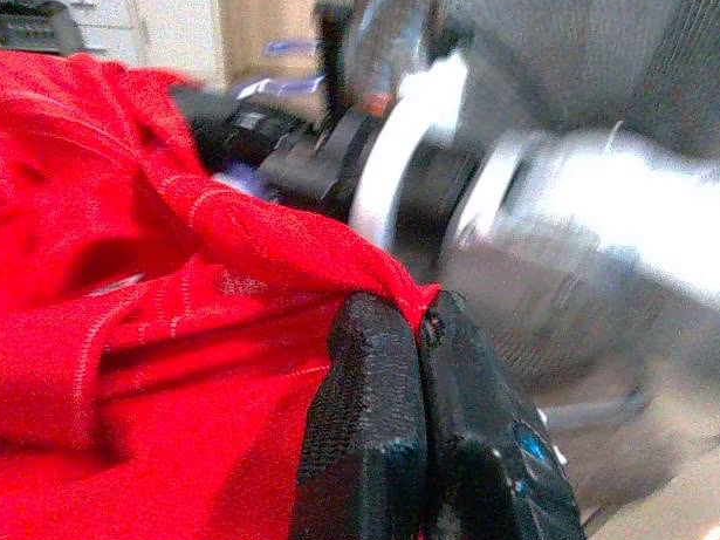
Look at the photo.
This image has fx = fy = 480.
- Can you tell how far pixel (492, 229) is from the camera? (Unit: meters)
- I'd estimate 0.131 meters.
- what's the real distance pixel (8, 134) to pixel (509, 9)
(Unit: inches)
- Looks like 13.9 inches.
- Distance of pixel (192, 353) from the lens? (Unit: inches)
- Its depth is about 4.4 inches.
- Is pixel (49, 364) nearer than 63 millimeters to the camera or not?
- no
